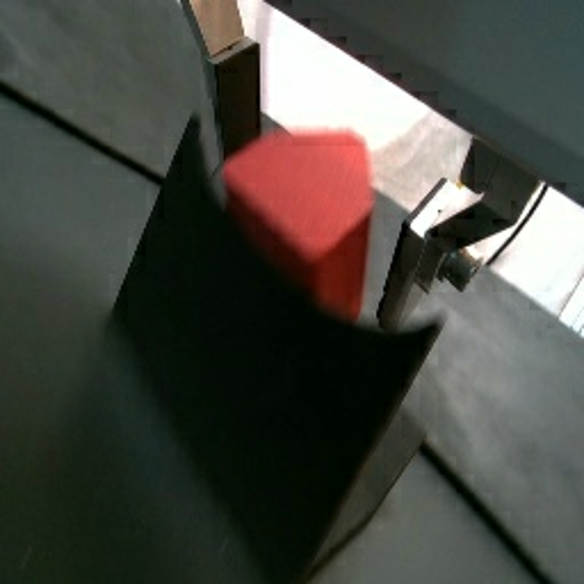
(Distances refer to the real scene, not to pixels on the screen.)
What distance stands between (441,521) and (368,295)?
19.7 centimetres

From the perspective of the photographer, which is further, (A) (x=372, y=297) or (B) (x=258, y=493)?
(A) (x=372, y=297)

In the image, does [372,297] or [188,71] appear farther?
[188,71]

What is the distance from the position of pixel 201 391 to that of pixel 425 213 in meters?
0.088

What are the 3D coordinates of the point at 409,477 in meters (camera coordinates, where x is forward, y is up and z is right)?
(0.235, -0.091, 0.082)

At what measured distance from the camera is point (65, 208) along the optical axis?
211mm

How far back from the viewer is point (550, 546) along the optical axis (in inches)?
10.00

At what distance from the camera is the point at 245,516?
0.114m

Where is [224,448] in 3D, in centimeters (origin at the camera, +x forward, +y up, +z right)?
(12.2, -3.9, -2.1)

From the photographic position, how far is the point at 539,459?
0.940 ft

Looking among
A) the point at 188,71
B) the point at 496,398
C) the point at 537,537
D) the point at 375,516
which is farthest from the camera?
the point at 188,71

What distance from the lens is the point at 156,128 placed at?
17.04 inches

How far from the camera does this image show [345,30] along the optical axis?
8.0cm

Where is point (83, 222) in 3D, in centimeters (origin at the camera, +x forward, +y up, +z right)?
(21.3, 3.2, -12.1)

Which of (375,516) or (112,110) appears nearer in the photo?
(375,516)

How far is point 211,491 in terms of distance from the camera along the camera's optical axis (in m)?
0.117

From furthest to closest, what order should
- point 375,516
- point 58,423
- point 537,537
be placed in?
point 537,537 > point 375,516 > point 58,423

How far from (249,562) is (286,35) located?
2.485 ft

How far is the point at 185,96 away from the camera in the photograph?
1.570 ft

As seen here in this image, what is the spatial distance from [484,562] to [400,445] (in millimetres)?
92

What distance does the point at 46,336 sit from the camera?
4.78 inches

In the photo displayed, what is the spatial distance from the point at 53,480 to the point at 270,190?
8.9 cm

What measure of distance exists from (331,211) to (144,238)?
87 mm
